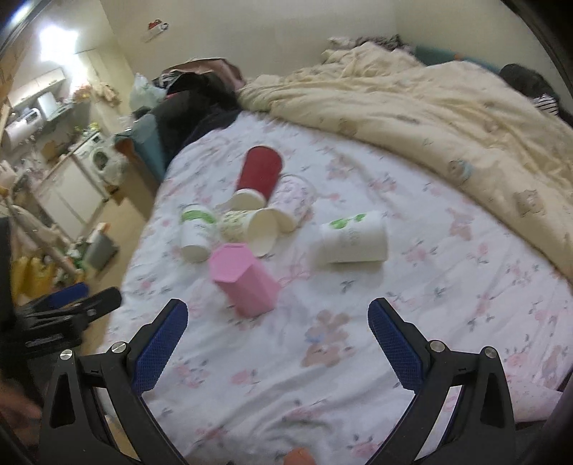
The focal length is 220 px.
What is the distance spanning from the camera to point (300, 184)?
340mm

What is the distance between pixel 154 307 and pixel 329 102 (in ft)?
2.07

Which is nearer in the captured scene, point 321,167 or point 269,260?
point 269,260

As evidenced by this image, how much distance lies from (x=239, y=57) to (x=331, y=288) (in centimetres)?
166.9

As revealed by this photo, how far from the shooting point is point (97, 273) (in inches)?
49.93

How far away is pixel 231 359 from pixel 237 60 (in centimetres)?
172.3

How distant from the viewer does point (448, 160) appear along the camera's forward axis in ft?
0.96

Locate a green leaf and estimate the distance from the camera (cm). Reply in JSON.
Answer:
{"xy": [352, 238], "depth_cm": 25.9}

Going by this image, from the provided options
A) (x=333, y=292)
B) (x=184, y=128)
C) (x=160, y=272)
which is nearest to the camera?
(x=333, y=292)

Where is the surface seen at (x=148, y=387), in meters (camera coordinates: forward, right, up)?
(0.060, -0.051, -0.059)

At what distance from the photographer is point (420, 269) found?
0.25 m

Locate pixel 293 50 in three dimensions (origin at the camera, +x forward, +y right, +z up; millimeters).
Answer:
(1153, 112, 1350)

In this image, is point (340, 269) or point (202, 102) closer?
point (340, 269)

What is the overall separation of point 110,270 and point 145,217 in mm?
621

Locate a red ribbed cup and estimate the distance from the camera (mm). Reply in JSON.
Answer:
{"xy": [258, 175], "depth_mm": 400}

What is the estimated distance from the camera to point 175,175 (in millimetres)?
579

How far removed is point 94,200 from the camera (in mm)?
1984

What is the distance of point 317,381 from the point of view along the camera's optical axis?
199 mm

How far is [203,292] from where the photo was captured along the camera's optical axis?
0.32 meters
